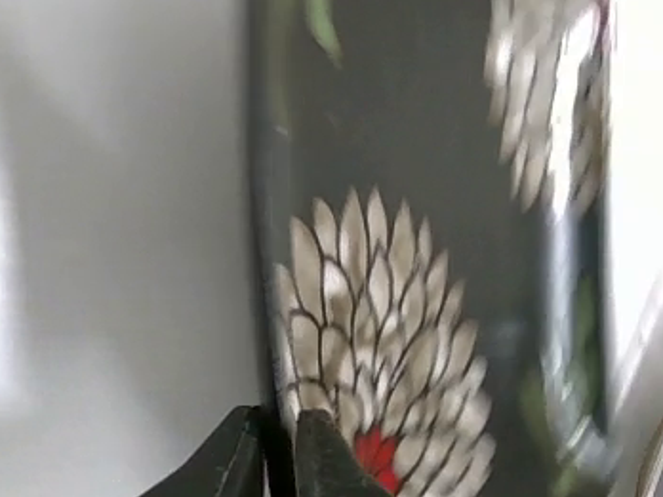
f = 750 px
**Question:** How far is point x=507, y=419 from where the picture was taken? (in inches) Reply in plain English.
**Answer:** Depth: 8.2 in.

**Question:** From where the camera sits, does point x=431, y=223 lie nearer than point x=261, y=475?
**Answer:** No.

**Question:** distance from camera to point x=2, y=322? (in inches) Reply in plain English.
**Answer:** The depth is 5.6 in.

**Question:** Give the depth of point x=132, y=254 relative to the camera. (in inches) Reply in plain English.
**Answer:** Its depth is about 6.7 in.

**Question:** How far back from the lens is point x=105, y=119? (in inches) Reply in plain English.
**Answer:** Close to 6.6 in.

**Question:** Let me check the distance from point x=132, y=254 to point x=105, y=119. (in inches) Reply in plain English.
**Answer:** 1.2 in or so.

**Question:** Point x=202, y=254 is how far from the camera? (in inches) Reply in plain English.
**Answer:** The camera is 7.1 in from point x=202, y=254.

